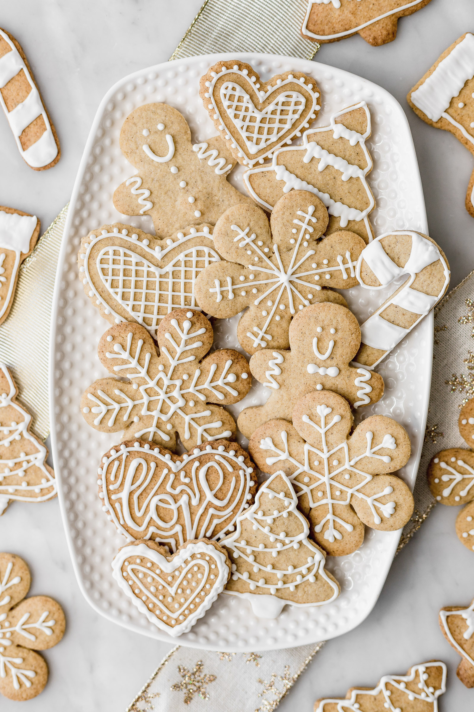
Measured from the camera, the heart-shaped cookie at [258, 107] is 38.5 centimeters away.
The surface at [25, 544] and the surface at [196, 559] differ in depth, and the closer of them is the surface at [196, 559].
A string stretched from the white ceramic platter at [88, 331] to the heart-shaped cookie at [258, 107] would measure 16.7 centimeters.
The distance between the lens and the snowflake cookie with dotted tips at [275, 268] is 38.4 centimeters.
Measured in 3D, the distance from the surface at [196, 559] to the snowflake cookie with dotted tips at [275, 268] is 17.5 centimeters.
